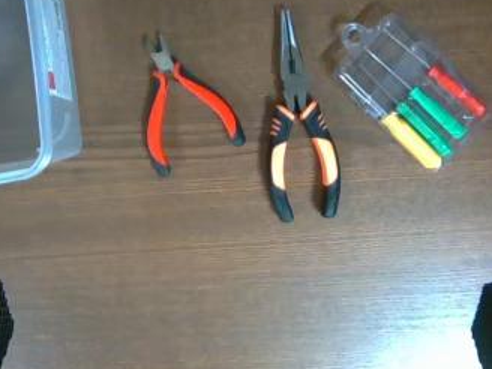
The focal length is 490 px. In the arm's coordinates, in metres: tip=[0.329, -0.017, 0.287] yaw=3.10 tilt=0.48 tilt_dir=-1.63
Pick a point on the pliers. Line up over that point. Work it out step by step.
Pliers: at (167, 65)
Where the gripper would land: (239, 186)
Offset right in the picture ≈ -0.058 m
Offset up in the picture ≈ 0.098 m
Picture right, in the arm's axes = (cos(yaw), sin(yaw)) = (cos(3.10), sin(3.10)) = (-0.999, 0.042)
Picture up, in the arm's axes = (-sin(yaw), cos(yaw)) = (-0.042, -0.999)
Move = offset right × picture right + offset up × picture up = -0.058 × (-0.999, 0.042) + 0.098 × (-0.042, -0.999) = (0.054, -0.100) m
Goal = tip + move = (0.329, -0.017) + (0.054, -0.100) = (0.383, -0.117) m
Distance to move = √(0.054² + (-0.100)²) = 0.114 m
Already lined up (within 0.02 m)? 0.114 ≥ 0.02, so no
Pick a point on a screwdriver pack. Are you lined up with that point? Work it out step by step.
Screwdriver pack: at (404, 83)
Where the gripper would land: (239, 186)
Offset right in the picture ≈ 0.134 m
Offset up in the picture ≈ 0.085 m
Picture right, in the arm's axes = (cos(yaw), sin(yaw)) = (cos(3.10), sin(3.10)) = (-0.999, 0.042)
Picture up, in the arm's axes = (-sin(yaw), cos(yaw)) = (-0.042, -0.999)
Move = offset right × picture right + offset up × picture up = 0.134 × (-0.999, 0.042) + 0.085 × (-0.042, -0.999) = (-0.137, -0.079) m
Goal = tip + move = (0.329, -0.017) + (-0.137, -0.079) = (0.192, -0.096) m
Distance to move = √((-0.137)² + (-0.079)²) = 0.158 m
Lined up (within 0.02 m)? 0.158 ≥ 0.02, so no
